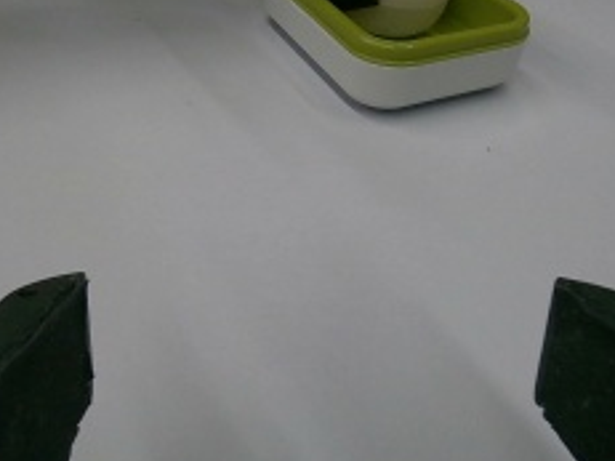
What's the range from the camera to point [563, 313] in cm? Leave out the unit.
9.4

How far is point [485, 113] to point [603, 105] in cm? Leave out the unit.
6.1

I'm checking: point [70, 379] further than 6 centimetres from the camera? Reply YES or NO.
YES.

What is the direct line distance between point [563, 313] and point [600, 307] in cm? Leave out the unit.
0.7

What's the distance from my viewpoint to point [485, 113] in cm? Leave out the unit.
28.3

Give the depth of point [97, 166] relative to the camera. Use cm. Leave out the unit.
23.8

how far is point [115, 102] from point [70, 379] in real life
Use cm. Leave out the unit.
21.2

